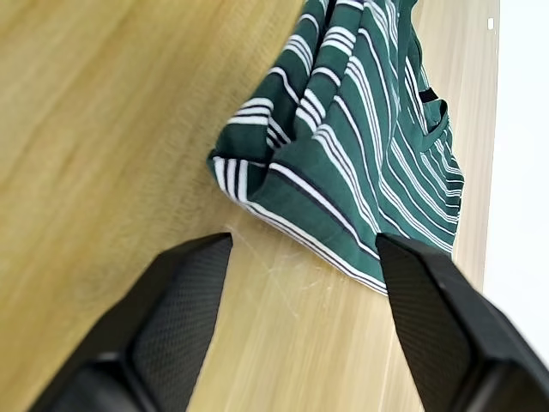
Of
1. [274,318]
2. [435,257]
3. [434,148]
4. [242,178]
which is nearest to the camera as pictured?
[435,257]

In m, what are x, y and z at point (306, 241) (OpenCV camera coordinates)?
(0.014, 0.010, 0.126)

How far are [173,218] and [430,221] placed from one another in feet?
0.904

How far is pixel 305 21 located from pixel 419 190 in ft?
0.644

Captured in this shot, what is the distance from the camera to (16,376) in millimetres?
72

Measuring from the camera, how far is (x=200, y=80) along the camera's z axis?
0.348 feet

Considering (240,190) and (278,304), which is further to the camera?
(278,304)

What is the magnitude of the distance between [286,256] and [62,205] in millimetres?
98

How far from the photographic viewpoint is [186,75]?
4.04 inches

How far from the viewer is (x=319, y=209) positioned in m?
0.110

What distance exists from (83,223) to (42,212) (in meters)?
0.011

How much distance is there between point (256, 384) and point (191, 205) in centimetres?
9.3

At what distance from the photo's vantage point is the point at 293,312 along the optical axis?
0.486ft

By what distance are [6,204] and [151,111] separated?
5.2 centimetres

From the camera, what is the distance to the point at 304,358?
0.156 meters

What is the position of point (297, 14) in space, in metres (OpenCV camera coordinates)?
(0.010, -0.113, 0.143)

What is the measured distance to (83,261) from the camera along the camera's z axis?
3.28 inches

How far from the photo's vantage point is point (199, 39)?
106 mm

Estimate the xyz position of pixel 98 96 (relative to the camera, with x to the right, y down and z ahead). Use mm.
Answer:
(-59, -41, 86)

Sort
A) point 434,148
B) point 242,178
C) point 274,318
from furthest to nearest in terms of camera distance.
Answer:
point 434,148, point 274,318, point 242,178

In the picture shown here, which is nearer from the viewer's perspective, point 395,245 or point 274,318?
point 395,245

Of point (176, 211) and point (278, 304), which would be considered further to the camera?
point (278, 304)

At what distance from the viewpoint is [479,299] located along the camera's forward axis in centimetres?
6.0
